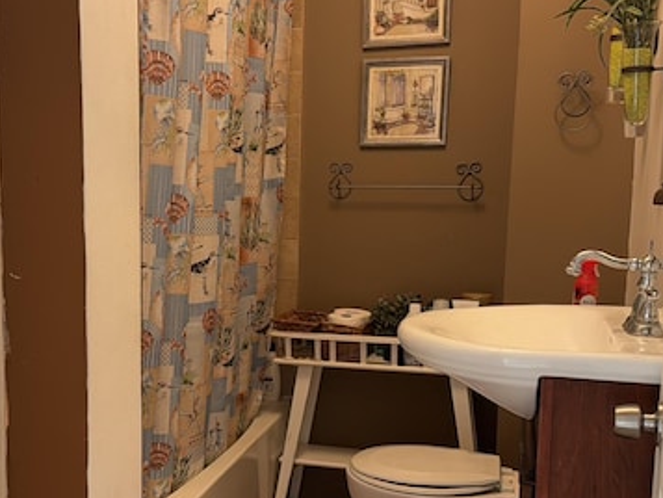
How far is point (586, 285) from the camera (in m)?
2.137
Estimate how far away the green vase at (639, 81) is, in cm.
182.3
